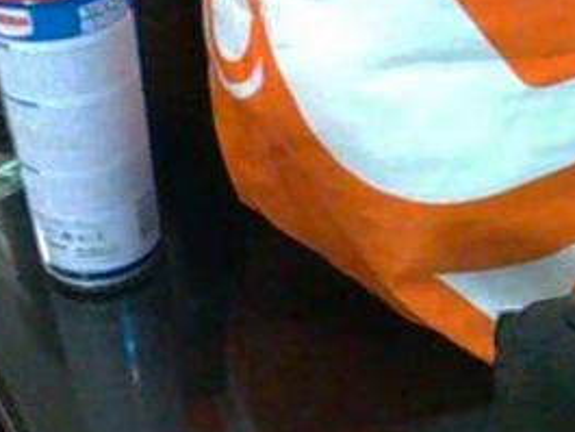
Of pixel (x=515, y=324) and pixel (x=228, y=3), the camera is closer to pixel (x=515, y=324).
Of pixel (x=510, y=376) and pixel (x=224, y=311), the one in front from the camera's view is pixel (x=510, y=376).
Of the two, pixel (x=233, y=9) and pixel (x=35, y=270), the farther is pixel (x=35, y=270).
The estimated depth of pixel (x=550, y=322) from the camera is ten centimetres.
From pixel (x=233, y=9) to pixel (x=550, y=322) it is twenty-six centimetres.
